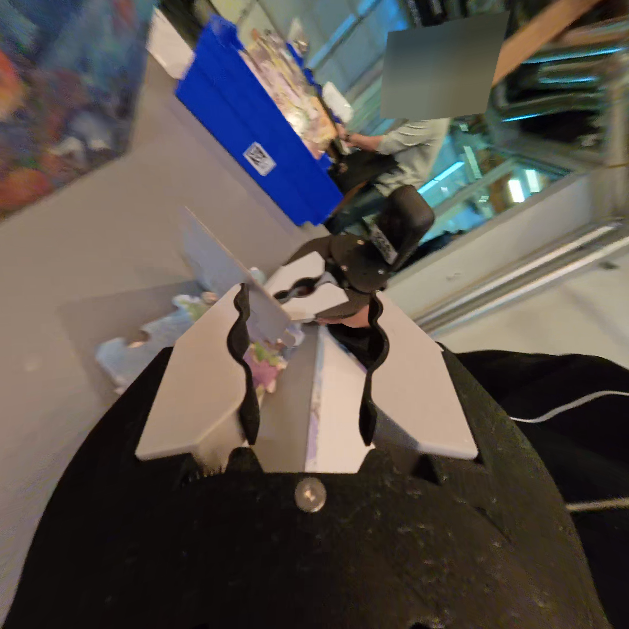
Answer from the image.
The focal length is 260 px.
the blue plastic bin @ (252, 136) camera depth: 402 millimeters.
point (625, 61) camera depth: 1721 millimeters.
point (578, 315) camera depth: 2338 millimeters.
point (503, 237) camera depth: 2870 millimeters.
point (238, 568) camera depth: 41 millimeters.
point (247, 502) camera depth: 49 millimeters.
